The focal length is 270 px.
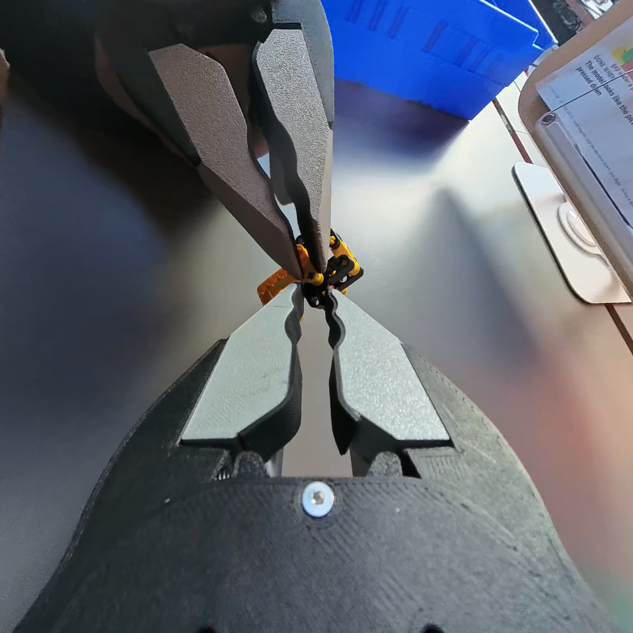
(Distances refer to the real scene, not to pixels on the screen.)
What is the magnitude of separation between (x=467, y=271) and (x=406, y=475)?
0.266 metres

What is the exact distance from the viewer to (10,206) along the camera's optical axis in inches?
6.14

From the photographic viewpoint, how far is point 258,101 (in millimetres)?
117

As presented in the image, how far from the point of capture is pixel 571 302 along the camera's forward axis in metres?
0.318

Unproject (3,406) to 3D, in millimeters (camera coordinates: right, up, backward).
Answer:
(-149, -43, -126)

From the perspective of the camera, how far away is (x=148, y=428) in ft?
0.218

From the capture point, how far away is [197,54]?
10.3 cm

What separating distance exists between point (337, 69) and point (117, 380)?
380mm

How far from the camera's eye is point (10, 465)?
0.120 meters

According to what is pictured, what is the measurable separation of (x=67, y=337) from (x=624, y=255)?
44.7cm

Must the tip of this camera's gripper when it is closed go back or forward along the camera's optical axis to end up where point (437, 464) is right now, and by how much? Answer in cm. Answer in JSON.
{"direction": "back", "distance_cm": 9.3}

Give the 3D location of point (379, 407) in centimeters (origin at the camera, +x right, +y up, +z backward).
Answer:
(1.7, -2.5, -7.2)

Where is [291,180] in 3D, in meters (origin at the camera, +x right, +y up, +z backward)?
(-0.011, 0.063, -0.123)

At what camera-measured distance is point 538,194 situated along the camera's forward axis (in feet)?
1.234

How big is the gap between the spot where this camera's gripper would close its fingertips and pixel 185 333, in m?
0.085

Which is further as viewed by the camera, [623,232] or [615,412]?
[615,412]

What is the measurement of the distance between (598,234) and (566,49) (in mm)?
205

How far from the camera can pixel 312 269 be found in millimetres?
135

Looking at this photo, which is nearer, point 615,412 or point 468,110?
point 615,412

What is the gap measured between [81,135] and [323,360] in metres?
0.231

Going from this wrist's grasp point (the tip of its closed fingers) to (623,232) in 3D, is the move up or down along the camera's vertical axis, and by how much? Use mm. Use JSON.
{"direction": "up", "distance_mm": 65}

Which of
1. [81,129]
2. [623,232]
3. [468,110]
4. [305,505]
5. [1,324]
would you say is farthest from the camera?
[468,110]

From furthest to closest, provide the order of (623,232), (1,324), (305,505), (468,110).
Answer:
(468,110) → (623,232) → (1,324) → (305,505)

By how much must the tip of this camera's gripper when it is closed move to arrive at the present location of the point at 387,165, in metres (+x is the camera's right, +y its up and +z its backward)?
(0.078, 0.151, -0.137)

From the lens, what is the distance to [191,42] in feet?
0.352

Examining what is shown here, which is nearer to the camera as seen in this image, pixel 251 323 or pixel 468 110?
pixel 251 323

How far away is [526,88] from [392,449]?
0.447m
